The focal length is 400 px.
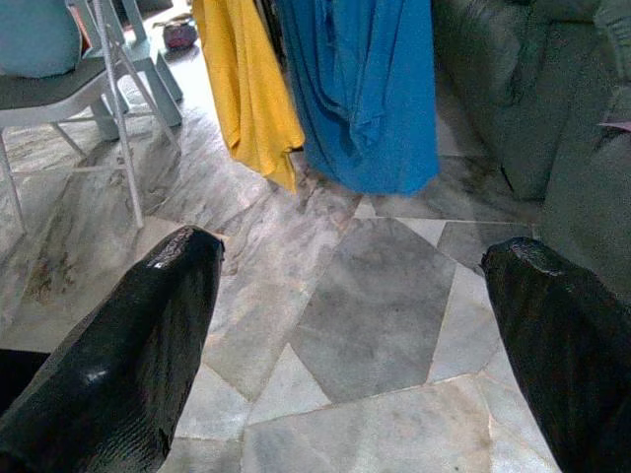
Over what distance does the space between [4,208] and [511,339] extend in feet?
5.38

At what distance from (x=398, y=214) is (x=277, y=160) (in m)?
0.42

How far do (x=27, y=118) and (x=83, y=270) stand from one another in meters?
0.40

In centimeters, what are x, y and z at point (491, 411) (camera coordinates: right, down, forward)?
(31.6, 31.6, 71.1)

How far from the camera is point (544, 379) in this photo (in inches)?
3.00

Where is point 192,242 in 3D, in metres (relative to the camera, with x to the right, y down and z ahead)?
(-0.026, 0.002, 0.084)

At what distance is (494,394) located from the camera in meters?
0.73

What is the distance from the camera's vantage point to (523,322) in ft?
0.27

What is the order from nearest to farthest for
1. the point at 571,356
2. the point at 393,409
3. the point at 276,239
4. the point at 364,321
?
1. the point at 571,356
2. the point at 393,409
3. the point at 364,321
4. the point at 276,239

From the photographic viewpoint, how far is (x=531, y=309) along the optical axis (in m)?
0.08

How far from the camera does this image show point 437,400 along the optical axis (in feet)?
2.41

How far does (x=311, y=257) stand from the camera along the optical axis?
3.313 feet

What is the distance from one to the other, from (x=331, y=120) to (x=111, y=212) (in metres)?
0.79

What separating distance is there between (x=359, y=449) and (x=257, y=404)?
0.21 metres

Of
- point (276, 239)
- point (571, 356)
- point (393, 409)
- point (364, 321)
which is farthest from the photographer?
point (276, 239)

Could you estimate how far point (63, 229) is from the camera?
47.50 inches

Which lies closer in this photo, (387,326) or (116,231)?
(387,326)

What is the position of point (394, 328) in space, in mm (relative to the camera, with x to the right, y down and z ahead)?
(167, 198, 843)

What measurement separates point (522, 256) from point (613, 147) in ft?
2.11

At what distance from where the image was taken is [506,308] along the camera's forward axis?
9.0cm

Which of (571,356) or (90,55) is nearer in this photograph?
(571,356)

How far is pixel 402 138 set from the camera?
2.380ft
